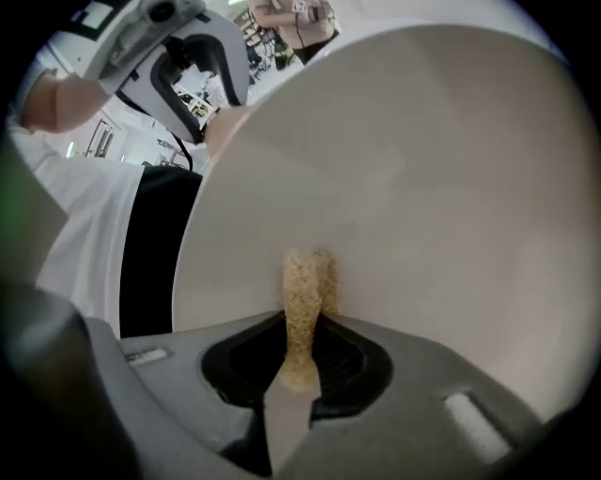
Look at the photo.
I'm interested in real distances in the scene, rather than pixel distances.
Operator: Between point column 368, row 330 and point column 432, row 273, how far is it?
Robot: Around 5.9 centimeters, point to point.
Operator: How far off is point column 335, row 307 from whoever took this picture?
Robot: Estimated at 11.0 centimeters.
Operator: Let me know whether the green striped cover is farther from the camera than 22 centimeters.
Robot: I'd need a view that shows the green striped cover, and this one doesn't.
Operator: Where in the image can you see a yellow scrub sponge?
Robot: column 302, row 301
